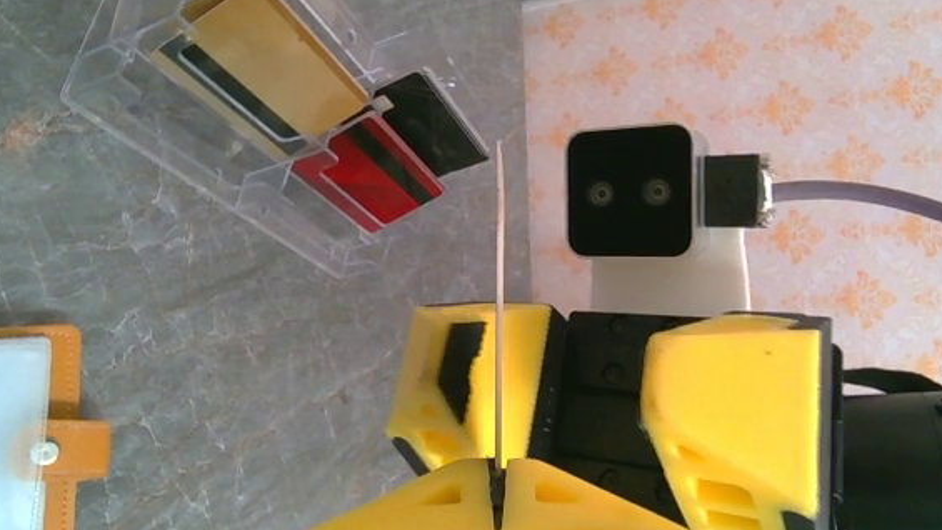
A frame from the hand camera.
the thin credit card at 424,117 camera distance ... 361 mm
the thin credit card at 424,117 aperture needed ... 34 mm
